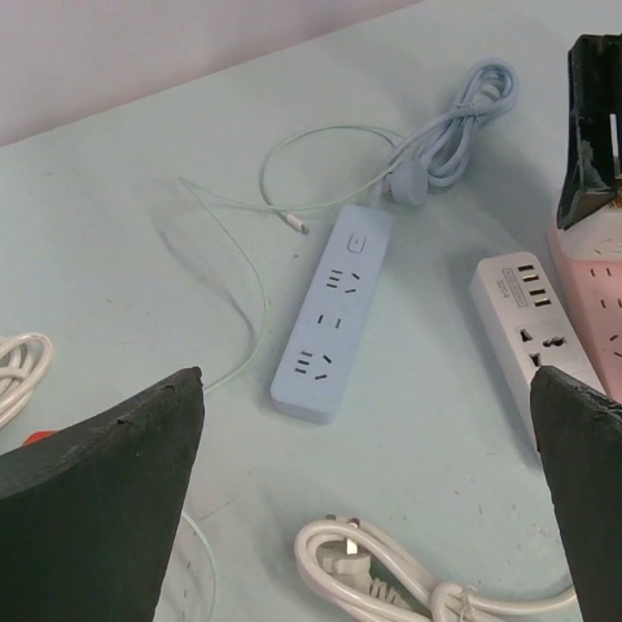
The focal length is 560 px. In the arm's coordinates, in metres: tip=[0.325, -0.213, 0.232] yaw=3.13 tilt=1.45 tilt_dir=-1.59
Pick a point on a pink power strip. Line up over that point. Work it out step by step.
Pink power strip: at (603, 298)
Going straight down, the gripper lands at: (357, 535)
Error right in the image: about 0.178 m
Error up in the image: about 0.166 m
Image right, in the arm's axes = (cos(yaw), sin(yaw)) = (cos(3.13), sin(3.13)) = (-1.000, 0.012)
Image up, in the arm's axes = (-sin(yaw), cos(yaw)) = (-0.012, -1.000)
Move = error right * image right + error up * image up = 0.178 * (-1.000, 0.012) + 0.166 * (-0.012, -1.000) = (-0.180, -0.164) m
Goal = tip + move = (0.325, -0.213) + (-0.180, -0.164) = (0.145, -0.377) m
Distance to move = sqrt((-0.180)^2 + (-0.164)^2) = 0.244 m
Lined up to begin with (within 0.02 m)? 0.244 >= 0.02, so no
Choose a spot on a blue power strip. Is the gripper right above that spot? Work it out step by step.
Blue power strip: at (316, 362)
Going straight down, the gripper lands at: (357, 535)
Error right in the image: about -0.028 m
Error up in the image: about 0.111 m
Image right, in the arm's axes = (cos(yaw), sin(yaw)) = (cos(3.13), sin(3.13)) = (-1.000, 0.012)
Image up, in the arm's axes = (-sin(yaw), cos(yaw)) = (-0.012, -1.000)
Move = error right * image right + error up * image up = -0.028 * (-1.000, 0.012) + 0.111 * (-0.012, -1.000) = (0.027, -0.111) m
Goal = tip + move = (0.325, -0.213) + (0.027, -0.111) = (0.352, -0.324) m
Distance to move = sqrt(0.027^2 + (-0.111)^2) = 0.114 m
Lined up (within 0.02 m)? 0.114 >= 0.02, so no
